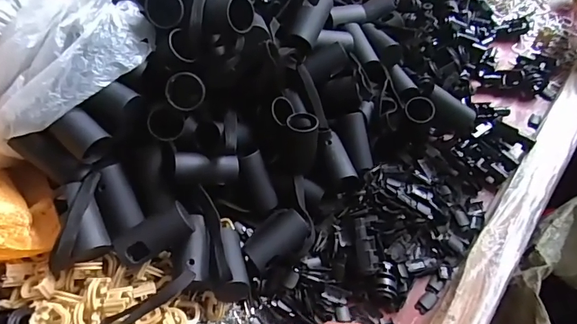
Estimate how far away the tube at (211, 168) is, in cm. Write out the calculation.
Endpoints: (175, 167), (239, 170)
Physical size ≈ 6.1 cm
Apparent size = √((239 - 175)² + (170 - 167)²) = 64 px
Focal length ≈ 420 px
Distance = focal length · physical size / apparent size = 420 · 6.1 / 64 = 40.0 cm
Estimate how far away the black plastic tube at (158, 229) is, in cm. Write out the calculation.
Endpoints: (118, 257), (189, 215)
Physical size ≈ 7.0 cm
Apparent size = √((189 - 118)² + (257 - 215)²) = 82 px
Distance = focal length · physical size / apparent size = 420 · 7.0 / 82 = 35.9 cm
